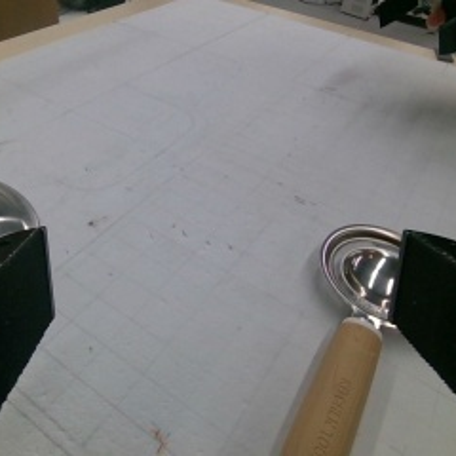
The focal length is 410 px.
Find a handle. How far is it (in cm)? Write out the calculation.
Position in the image: (322, 434)
Edges: (313, 383), (365, 400)
Size in the image = sqrt((365 - 313)**2 + (400 - 383)**2) = 55 px
True size ~ 2.3 cm
Distance = focal length * true size / size in the image = 410 * 2.3 / 55 = 17.1 cm
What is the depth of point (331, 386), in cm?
17.7
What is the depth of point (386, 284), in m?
0.233
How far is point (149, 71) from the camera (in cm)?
44.0
